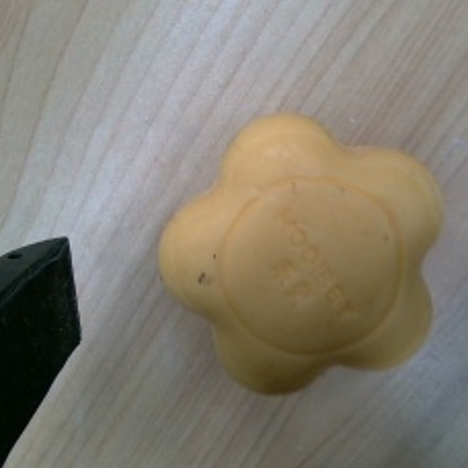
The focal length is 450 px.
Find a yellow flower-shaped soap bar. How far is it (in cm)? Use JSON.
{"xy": [292, 251], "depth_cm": 9.2}
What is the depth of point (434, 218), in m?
0.096
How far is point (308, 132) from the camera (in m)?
0.096
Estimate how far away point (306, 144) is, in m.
0.094
